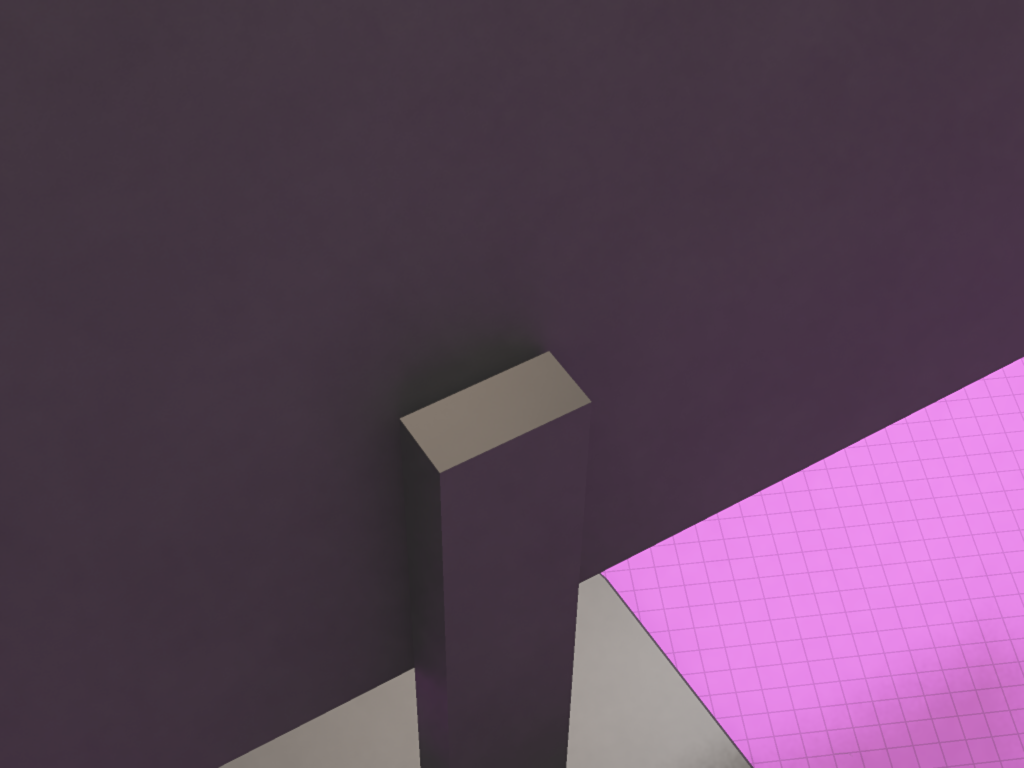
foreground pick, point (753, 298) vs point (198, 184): point (198, 184)
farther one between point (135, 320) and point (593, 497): point (593, 497)
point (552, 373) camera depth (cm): 56.2
